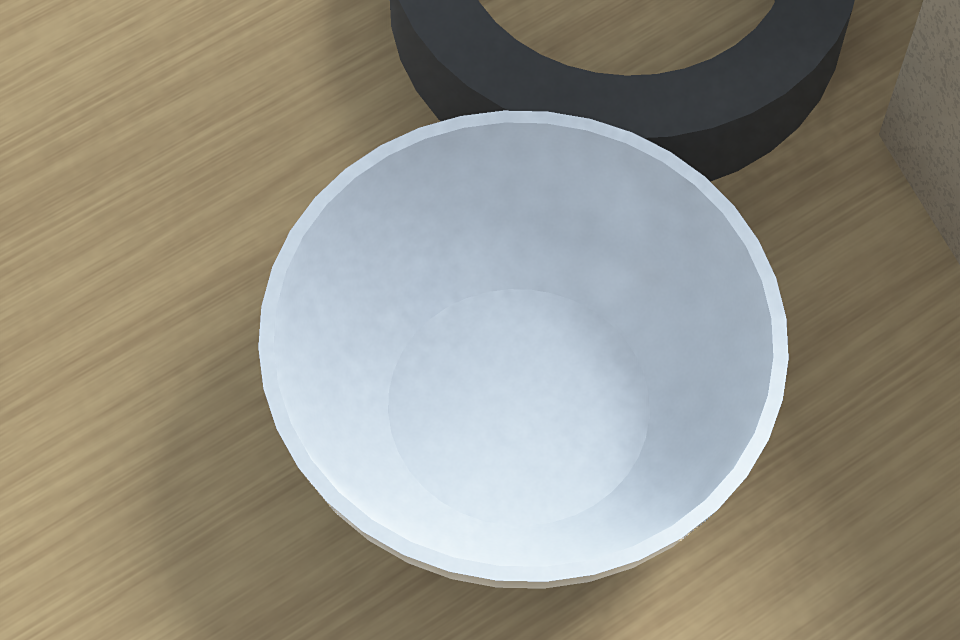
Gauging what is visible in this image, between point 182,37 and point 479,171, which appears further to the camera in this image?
point 182,37

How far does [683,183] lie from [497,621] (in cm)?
9.9

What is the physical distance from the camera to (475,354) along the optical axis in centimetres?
45.7

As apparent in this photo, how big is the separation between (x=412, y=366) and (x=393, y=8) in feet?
0.292

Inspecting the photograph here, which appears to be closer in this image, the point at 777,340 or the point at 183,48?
the point at 777,340

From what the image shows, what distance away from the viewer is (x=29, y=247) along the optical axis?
472 mm

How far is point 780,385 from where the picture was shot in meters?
0.417

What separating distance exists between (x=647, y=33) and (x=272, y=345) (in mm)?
137

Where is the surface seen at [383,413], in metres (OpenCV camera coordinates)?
(-0.021, 0.020, 0.449)

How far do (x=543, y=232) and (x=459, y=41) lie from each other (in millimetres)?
48

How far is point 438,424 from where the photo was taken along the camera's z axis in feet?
1.472

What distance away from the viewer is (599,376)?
0.454 metres

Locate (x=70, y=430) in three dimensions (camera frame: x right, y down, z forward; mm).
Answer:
(-88, 24, 451)

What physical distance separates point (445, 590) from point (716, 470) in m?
0.062

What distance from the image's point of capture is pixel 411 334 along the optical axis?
0.458m

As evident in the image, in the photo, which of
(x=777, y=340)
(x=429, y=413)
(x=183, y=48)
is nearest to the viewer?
(x=777, y=340)

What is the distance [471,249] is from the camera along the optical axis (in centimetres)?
46.2

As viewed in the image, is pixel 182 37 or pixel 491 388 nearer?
pixel 491 388

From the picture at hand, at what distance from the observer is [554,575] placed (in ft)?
1.305

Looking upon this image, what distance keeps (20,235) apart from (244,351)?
0.194 feet

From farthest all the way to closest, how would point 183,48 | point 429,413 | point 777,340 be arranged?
1. point 183,48
2. point 429,413
3. point 777,340

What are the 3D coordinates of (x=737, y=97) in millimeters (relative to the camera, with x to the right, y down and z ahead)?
(57, -49, 464)

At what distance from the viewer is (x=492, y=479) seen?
1.453ft
